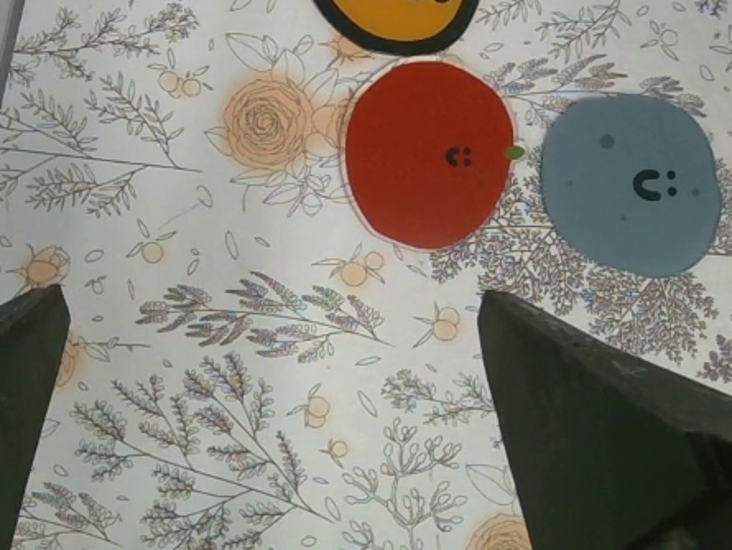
the grey-blue coaster at x=632, y=193 breadth:
8.4 cm
